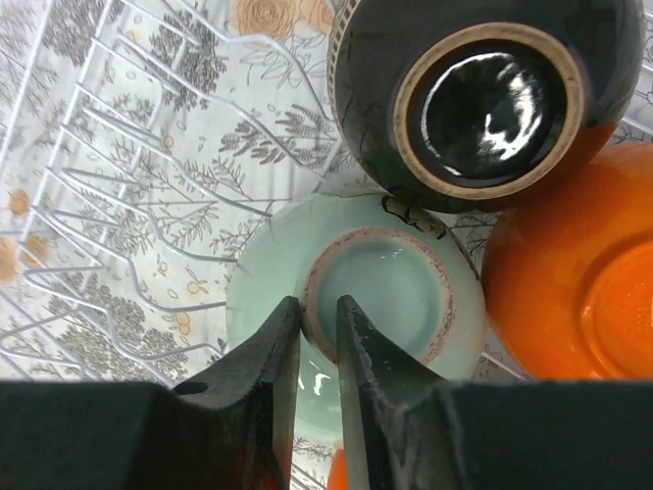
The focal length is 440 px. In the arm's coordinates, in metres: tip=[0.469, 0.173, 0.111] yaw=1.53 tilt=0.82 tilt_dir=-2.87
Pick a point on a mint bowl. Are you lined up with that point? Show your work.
Mint bowl: at (374, 287)
Going straight down, the gripper lands at: (321, 302)
Gap right in the picture: about 0.017 m
Gap up in the picture: about 0.004 m
Picture right, in the arm's axes = (cos(yaw), sin(yaw)) = (cos(1.53), sin(1.53)) = (0.041, 0.999)
Picture up, in the arm's axes = (-sin(yaw), cos(yaw)) = (-0.999, 0.041)
Move = gap right * picture right + gap up * picture up = 0.017 * (0.041, 0.999) + 0.004 * (-0.999, 0.041) = (-0.003, 0.017) m
Goal = tip + move = (0.469, 0.173) + (-0.003, 0.017) = (0.466, 0.190) m
Distance to move = sqrt((-0.003)^2 + 0.017^2) = 0.017 m
Lined up (within 0.02 m)? 0.017 < 0.02, so yes
